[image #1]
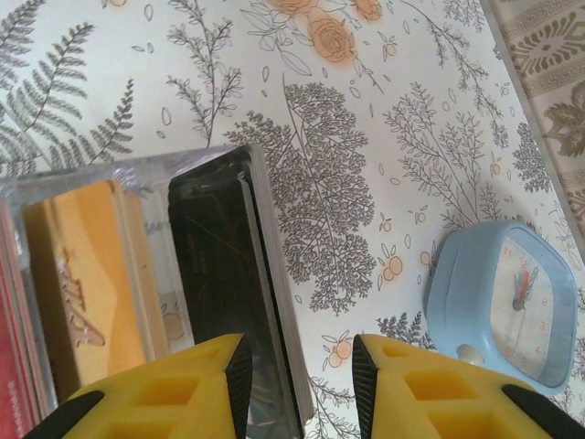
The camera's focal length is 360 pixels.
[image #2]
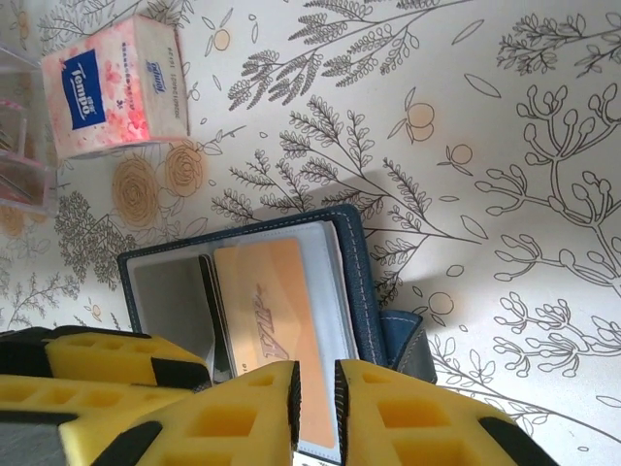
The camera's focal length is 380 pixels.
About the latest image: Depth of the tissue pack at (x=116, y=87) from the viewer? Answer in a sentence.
It's 16.8 cm away.
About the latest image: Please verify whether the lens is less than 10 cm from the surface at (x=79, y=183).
No.
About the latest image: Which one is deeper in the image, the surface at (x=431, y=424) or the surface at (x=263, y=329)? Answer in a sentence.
The surface at (x=263, y=329) is further away.
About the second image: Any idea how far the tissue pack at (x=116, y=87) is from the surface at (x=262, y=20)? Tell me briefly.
Looks like 7.1 cm.
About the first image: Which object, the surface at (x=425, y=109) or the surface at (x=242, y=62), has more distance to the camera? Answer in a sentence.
The surface at (x=425, y=109) lies farther out.
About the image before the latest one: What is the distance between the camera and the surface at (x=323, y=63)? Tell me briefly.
Roughly 21.0 cm.
